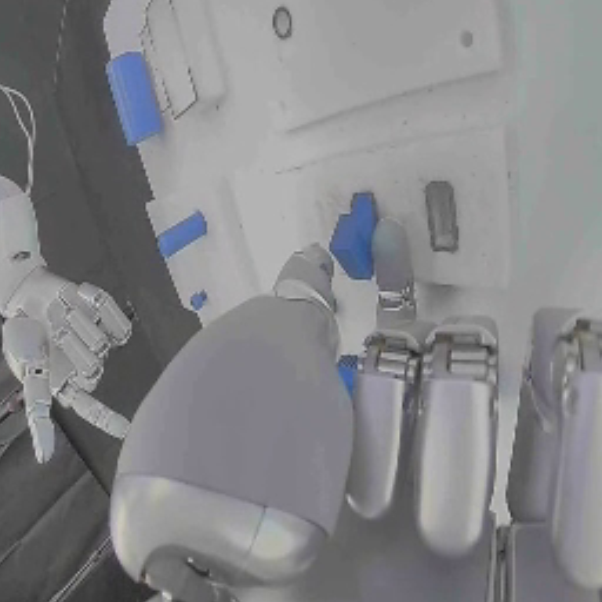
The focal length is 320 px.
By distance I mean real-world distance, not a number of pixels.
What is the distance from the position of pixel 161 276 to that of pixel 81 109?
0.900 ft

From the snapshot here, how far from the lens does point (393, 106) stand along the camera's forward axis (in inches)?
4.56

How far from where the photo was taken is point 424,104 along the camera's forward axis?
0.107 meters

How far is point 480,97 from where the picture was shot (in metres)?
0.092

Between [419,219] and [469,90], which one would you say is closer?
[469,90]

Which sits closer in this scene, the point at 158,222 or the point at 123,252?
the point at 158,222

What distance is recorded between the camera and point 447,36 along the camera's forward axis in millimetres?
85

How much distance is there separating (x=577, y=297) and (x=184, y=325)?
0.420m

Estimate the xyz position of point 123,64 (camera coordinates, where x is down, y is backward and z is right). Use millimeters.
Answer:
(-146, -204, -141)

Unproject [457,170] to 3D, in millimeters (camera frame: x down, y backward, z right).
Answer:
(-38, -103, 56)

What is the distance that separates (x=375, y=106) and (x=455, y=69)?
3.9 cm

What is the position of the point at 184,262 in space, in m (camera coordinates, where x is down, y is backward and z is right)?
(-0.029, -0.288, -0.108)

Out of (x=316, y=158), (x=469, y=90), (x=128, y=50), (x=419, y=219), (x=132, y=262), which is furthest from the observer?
(x=132, y=262)

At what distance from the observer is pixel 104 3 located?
249 mm

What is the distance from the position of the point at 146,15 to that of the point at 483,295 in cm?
24.1

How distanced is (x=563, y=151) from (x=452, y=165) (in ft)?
0.131

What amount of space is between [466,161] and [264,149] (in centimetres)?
11.4

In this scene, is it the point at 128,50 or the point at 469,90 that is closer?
the point at 469,90

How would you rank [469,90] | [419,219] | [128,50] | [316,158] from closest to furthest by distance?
[469,90]
[419,219]
[316,158]
[128,50]

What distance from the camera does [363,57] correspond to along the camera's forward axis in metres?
0.108

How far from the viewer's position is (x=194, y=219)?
226 millimetres

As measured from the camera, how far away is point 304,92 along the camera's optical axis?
133 mm

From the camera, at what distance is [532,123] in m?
0.083
